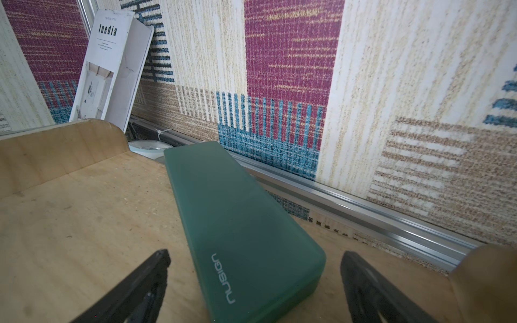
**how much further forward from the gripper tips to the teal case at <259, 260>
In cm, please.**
0.8 centimeters in the pointing direction.

